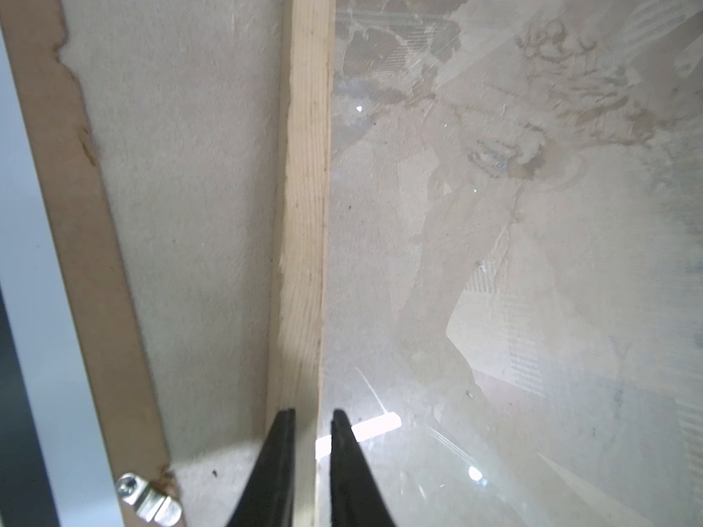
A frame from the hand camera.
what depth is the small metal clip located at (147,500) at roughly 104 millimeters
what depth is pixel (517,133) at roughly 164 millimeters
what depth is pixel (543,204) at roughly 170 millimeters
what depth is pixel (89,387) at roughly 96 millimeters
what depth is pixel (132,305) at roughly 102 millimeters
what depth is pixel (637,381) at roughly 193 millimeters
